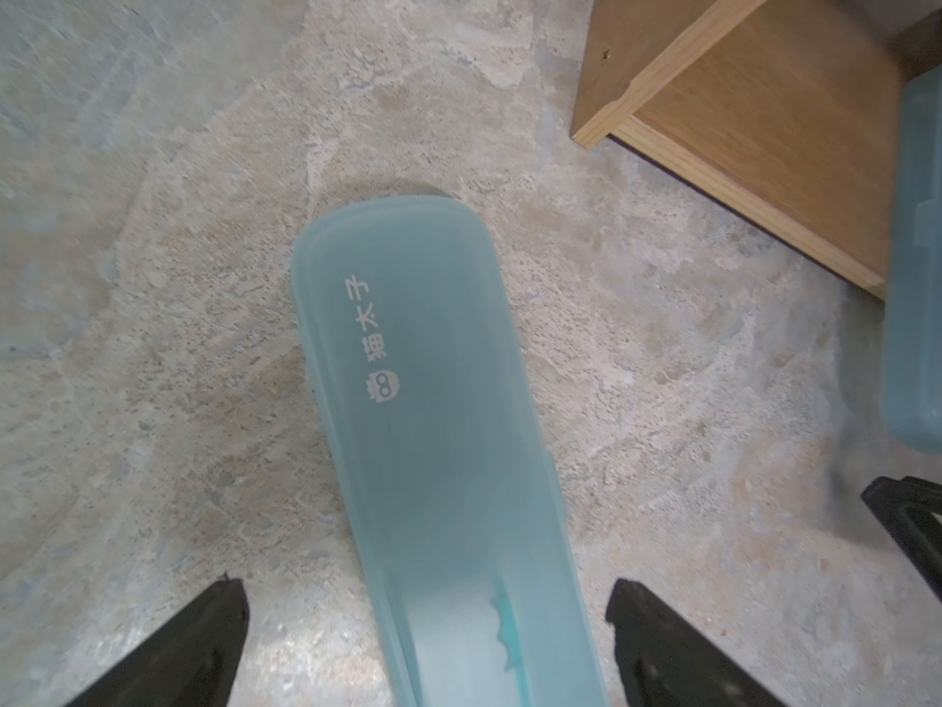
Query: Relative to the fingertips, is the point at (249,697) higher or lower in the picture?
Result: lower
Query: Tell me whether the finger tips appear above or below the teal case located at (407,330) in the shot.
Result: below
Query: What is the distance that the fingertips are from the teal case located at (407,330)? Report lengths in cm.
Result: 7.3cm
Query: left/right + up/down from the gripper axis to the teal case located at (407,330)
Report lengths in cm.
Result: left by 0.8cm; up by 3.8cm
